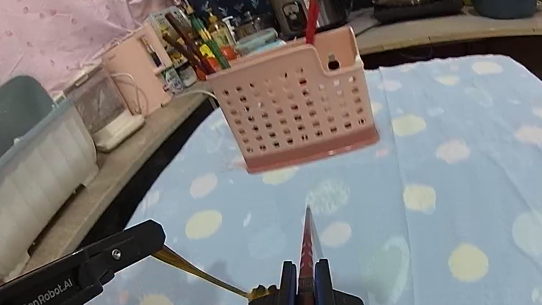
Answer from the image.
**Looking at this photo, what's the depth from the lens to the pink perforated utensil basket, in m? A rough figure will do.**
0.37 metres

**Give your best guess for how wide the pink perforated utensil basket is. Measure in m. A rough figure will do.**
0.18 metres

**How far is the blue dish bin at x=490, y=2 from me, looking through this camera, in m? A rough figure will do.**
0.61 metres

